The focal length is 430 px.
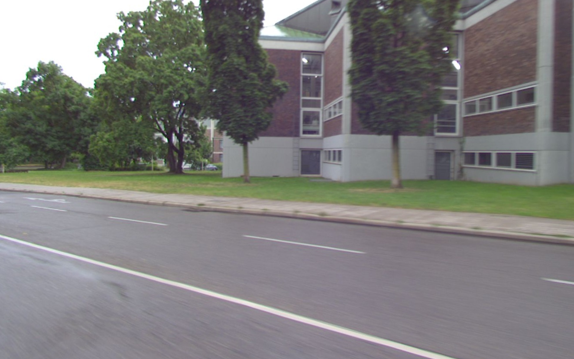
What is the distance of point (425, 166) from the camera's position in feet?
80.2

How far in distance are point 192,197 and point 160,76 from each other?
23.0 meters

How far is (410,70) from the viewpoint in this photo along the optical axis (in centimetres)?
1587

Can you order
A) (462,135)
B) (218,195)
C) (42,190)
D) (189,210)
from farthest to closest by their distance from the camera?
1. (42,190)
2. (462,135)
3. (218,195)
4. (189,210)

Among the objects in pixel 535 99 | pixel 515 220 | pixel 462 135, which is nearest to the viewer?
pixel 515 220

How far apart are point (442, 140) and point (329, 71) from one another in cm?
897

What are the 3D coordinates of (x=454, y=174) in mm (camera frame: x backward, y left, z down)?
(-24811, -9841, -245)

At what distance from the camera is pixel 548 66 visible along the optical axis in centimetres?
1732

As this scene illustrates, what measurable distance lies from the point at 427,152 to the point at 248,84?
10796 millimetres

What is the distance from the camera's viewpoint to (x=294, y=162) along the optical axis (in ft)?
102

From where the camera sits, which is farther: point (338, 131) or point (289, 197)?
point (338, 131)

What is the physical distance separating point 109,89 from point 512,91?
30185 millimetres

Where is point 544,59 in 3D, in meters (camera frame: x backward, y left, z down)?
(-17.35, -10.93, -4.92)

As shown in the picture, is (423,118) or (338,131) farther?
(338,131)

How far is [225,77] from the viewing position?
2300 centimetres

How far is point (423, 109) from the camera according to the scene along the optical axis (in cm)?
1813

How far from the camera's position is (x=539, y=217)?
1065 centimetres

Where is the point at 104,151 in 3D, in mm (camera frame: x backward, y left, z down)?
(-35640, 14502, -2180)

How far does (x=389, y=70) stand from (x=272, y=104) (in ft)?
32.4

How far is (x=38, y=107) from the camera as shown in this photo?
54.7 meters

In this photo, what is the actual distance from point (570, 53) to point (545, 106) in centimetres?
250

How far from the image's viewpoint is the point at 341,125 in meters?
24.7
